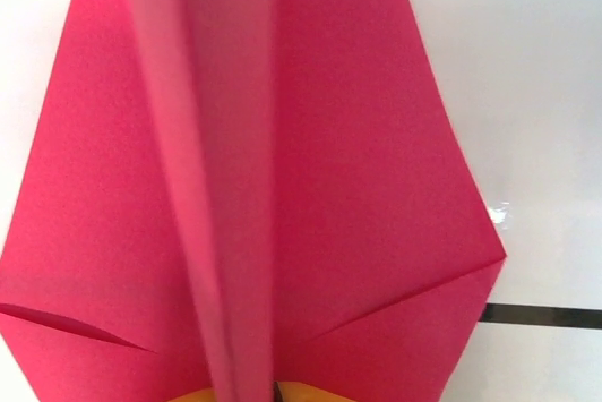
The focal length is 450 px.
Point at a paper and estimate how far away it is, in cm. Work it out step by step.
Pixel: (248, 180)
Endpoints: (29, 156), (491, 284)
Size in the image = √((491 − 29)² + (284 − 156)²) = 479 px
Actual size ≈ 9.0 cm
Distance from the camera = focal length × actual size / size in the image = 450 × 9.0 / 479 = 8.5 cm
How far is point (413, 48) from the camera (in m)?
0.079
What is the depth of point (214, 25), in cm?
7.8
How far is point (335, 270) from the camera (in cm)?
8.4
